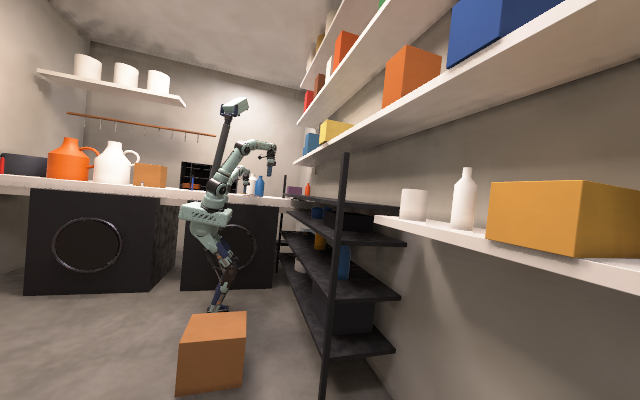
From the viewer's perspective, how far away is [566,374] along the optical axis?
1.877ft

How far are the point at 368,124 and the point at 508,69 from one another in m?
0.593

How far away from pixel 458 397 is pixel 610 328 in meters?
0.566

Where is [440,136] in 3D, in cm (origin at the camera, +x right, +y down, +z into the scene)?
(54.4, -28.7, 102.5)

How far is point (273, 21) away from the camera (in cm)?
227.5

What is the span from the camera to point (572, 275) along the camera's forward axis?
382 millimetres

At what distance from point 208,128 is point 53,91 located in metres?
1.533

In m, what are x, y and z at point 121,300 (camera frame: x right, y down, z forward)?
(-1.620, 0.820, 1.851)

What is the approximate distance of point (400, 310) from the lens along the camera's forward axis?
1178 millimetres

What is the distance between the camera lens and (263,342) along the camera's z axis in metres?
1.511

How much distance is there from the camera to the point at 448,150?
3.203ft

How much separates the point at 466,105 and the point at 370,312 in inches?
44.42

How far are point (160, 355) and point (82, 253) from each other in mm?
1195

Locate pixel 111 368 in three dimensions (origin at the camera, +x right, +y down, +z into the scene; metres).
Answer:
(-1.095, 0.885, 1.192)

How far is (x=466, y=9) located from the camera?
0.618 m

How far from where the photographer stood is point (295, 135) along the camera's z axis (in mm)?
3754

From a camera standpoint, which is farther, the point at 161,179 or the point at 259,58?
the point at 259,58

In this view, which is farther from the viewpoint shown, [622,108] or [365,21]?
[365,21]

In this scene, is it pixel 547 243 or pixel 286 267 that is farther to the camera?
pixel 286 267

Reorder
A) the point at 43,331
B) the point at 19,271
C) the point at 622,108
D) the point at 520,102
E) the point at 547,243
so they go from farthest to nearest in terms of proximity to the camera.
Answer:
the point at 19,271 → the point at 43,331 → the point at 520,102 → the point at 622,108 → the point at 547,243

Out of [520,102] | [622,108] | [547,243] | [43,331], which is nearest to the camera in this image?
[547,243]

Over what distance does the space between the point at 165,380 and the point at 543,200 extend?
5.500 ft

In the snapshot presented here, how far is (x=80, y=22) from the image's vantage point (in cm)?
257.8
